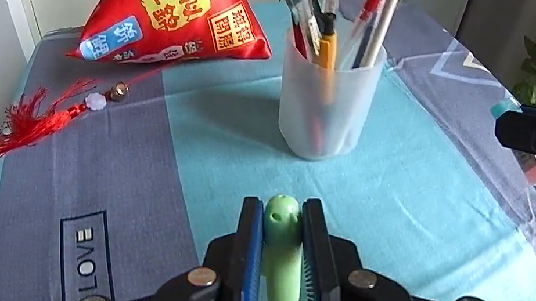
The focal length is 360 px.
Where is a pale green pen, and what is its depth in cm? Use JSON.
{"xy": [280, 265], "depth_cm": 11.7}
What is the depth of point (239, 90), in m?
0.351
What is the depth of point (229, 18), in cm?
34.1
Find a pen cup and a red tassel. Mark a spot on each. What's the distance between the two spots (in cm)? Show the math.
Pen cup: at (325, 105), depth ≈ 25.4 cm
Red tassel: at (25, 126), depth ≈ 27.9 cm
Offset across the image ≈ 28.3 cm
Depth offset = 27.9 - 25.4 = 2.5 cm
Straight-line distance = √(offset across the image² + depth offset²) = √(28.3² + 2.5²) = 28.4 cm
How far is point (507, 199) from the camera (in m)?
0.278
